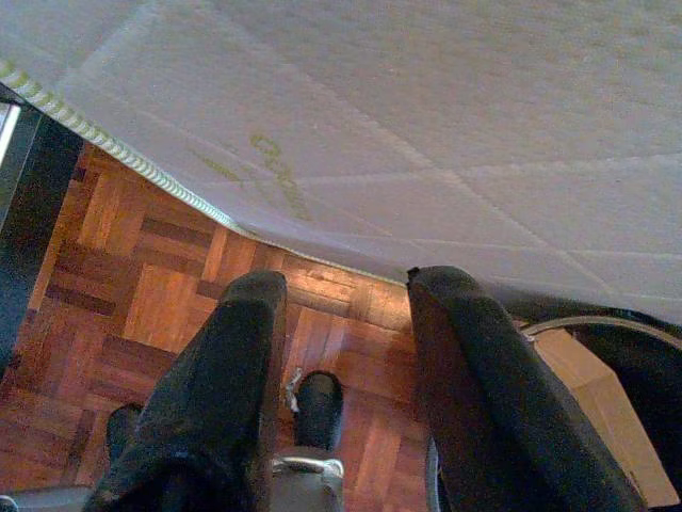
**does pixel (x=70, y=123) sit further than 10 centimeters away from the lens**
Yes

**Next, the distance between pixel (x=503, y=326) and pixel (x=471, y=216). (Unit: centimeters) Tell me briefly.**
Just about 14.5 centimeters.

**Report the depth value at pixel (x=664, y=312). (Unit: centimeters) Answer in a sentence.**
The depth is 29.7 centimeters.

**Estimate the extra distance from the camera to pixel (x=471, y=216) compared with pixel (x=295, y=74). (Unit: centimeters) Tell me briefly.**
Just about 8.0 centimeters.

**Work out how far pixel (x=115, y=83) is from the camera's viewpoint. (Unit: centimeters) Tell me briefly.**
About 18.7 centimeters from the camera.

**What's the depth of pixel (x=504, y=204) in this frame (centimeters)? Tell me briefly.**
Around 18.1 centimeters.

